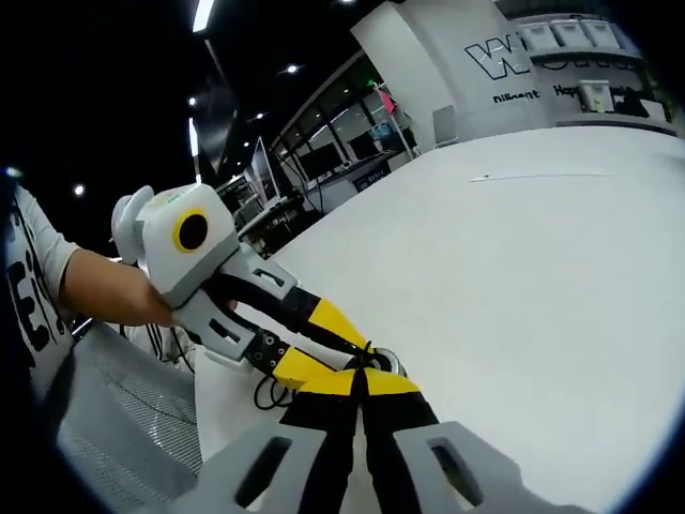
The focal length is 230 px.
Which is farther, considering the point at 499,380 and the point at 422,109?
the point at 422,109

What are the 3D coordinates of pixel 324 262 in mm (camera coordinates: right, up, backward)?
(-47, 2, -383)

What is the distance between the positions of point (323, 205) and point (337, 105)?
91.29 inches

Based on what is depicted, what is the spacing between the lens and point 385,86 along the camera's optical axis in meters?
2.05

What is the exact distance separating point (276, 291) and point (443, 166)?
615 millimetres

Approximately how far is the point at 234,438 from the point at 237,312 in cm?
29.2

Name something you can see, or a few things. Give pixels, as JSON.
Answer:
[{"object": "black rubber ring", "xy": [384, 363]}]

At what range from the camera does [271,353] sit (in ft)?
0.40

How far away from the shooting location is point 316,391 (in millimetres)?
81

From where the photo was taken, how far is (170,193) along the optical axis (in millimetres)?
111

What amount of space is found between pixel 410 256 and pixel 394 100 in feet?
8.64

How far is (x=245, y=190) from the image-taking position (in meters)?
4.20

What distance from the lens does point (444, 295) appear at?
18.3 cm

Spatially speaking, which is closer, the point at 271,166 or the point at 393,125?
the point at 271,166

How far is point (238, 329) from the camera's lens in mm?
127

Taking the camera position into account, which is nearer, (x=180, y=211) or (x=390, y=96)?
(x=180, y=211)

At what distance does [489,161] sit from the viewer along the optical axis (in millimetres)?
442

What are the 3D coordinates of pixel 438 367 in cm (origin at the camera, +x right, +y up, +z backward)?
(5.6, -6.8, -12.9)
